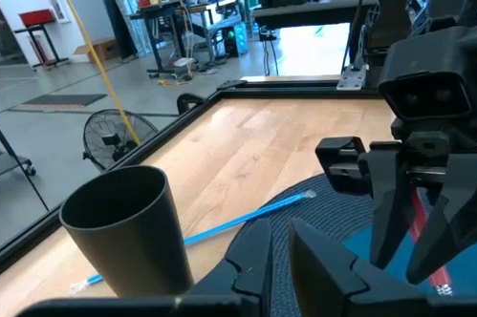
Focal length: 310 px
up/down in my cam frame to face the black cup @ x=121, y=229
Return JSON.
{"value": "down"}
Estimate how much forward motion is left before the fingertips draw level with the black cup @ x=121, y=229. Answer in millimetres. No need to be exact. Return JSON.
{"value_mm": 75}
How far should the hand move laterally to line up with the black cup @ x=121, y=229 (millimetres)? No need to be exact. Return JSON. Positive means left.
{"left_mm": 90}
